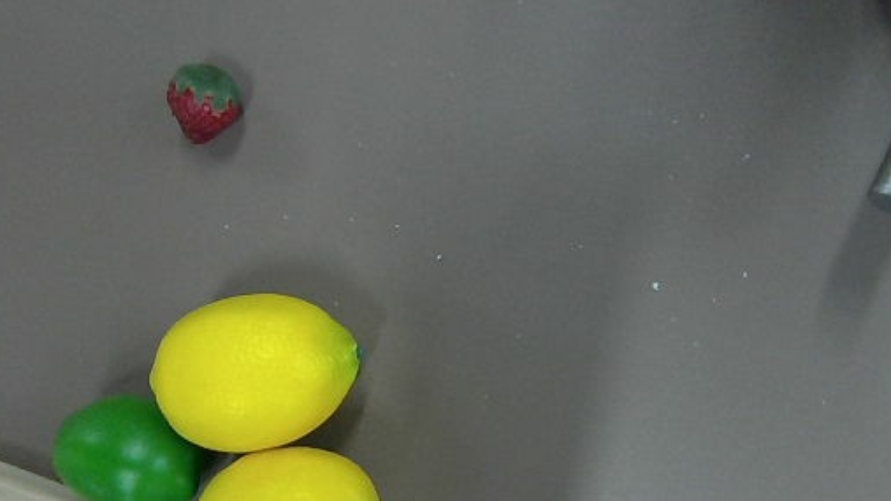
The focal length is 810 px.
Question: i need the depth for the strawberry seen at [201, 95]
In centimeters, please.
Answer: 36.4cm

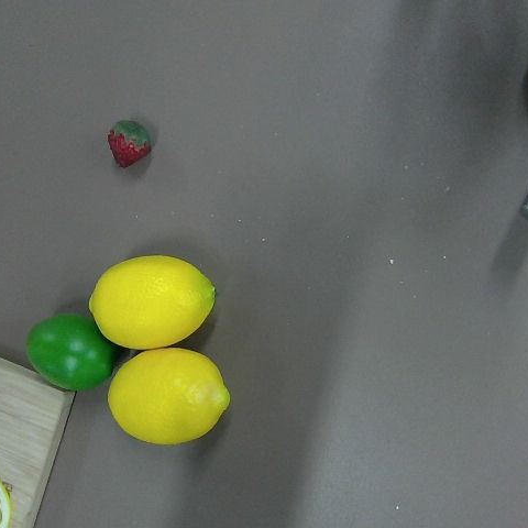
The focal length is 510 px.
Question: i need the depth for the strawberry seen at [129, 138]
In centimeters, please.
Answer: 38.7cm

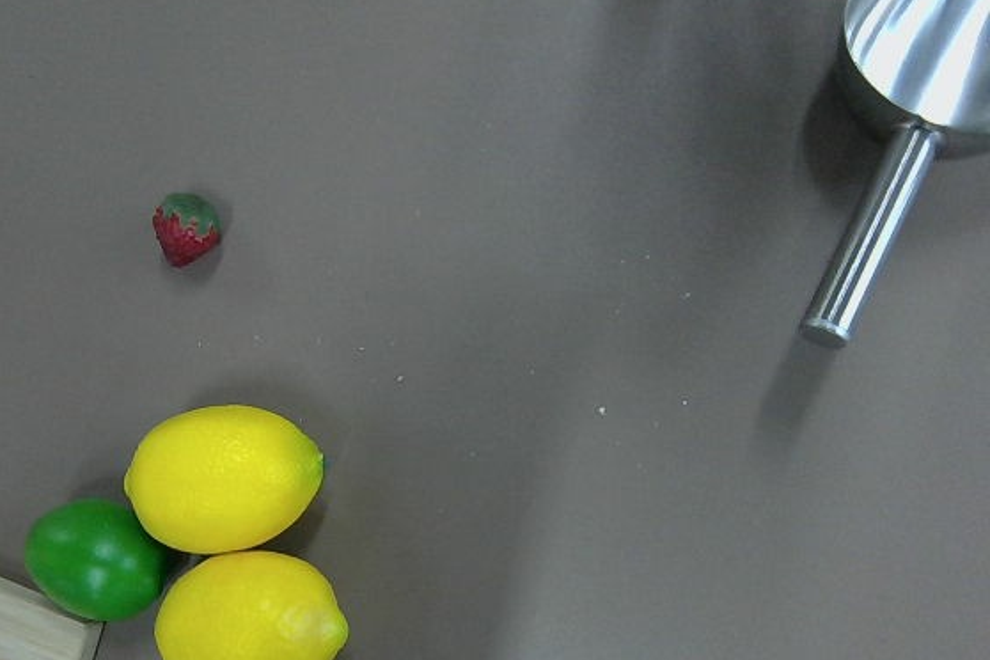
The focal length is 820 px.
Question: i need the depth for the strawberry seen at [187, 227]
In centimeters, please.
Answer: 39.7cm

